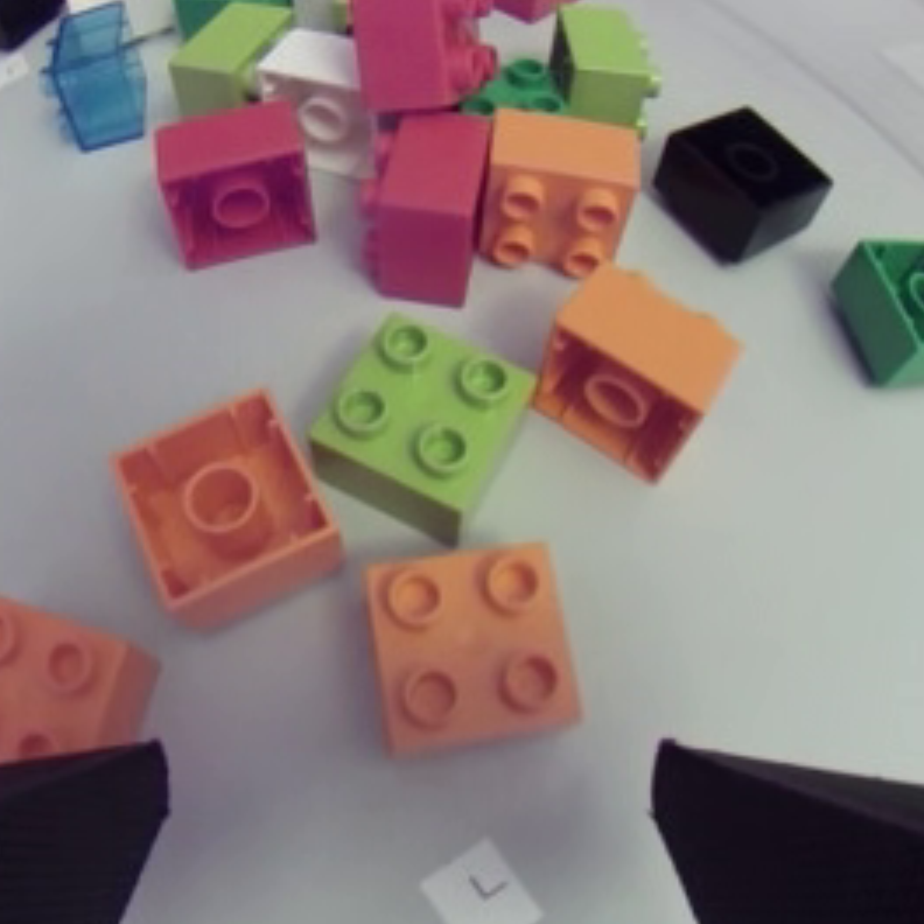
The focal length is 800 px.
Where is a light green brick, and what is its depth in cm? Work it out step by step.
Pixel: (425, 414)
Edge pixels: (338, 383), (498, 463)
Size in pixels = √((498 - 338)² + (463 - 383)²) = 179 px
Physical size ≈ 3.2 cm
Depth = focal length · physical size / size in pixels = 800 · 3.2 / 179 = 14.3 cm
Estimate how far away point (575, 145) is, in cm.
15.0
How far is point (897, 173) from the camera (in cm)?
19.7
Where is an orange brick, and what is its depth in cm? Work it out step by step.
Pixel: (470, 645)
Edge pixels: (371, 664), (564, 630)
Size in pixels = √((564 - 371)² + (664 - 630)²) = 196 px
Physical size ≈ 3.2 cm
Depth = focal length · physical size / size in pixels = 800 · 3.2 / 196 = 13.1 cm
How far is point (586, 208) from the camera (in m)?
0.15
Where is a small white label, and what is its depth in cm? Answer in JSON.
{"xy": [481, 897], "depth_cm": 13.2}
